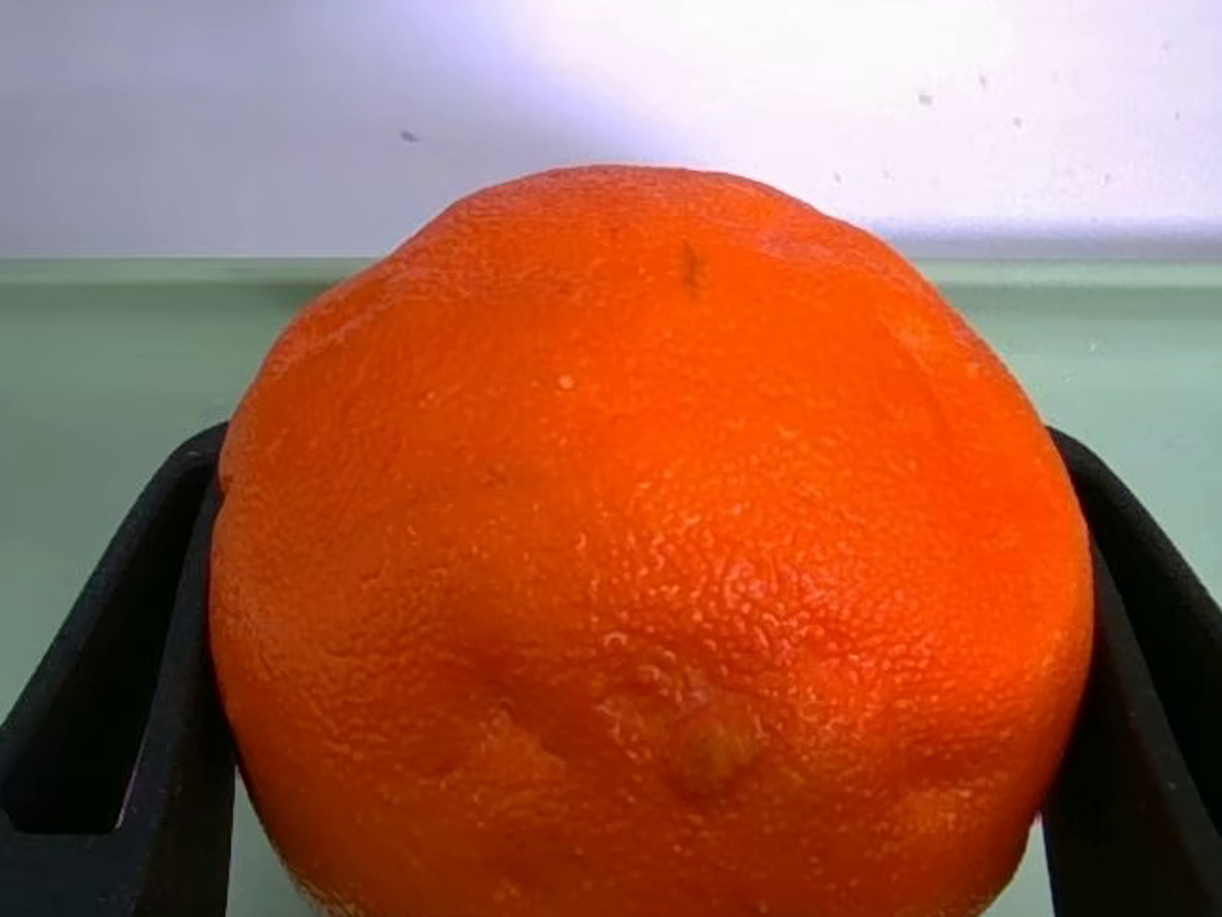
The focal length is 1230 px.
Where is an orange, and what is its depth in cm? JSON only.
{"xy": [646, 620], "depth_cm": 7.4}
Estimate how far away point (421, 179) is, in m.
0.165
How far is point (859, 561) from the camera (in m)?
0.076
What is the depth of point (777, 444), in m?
0.077
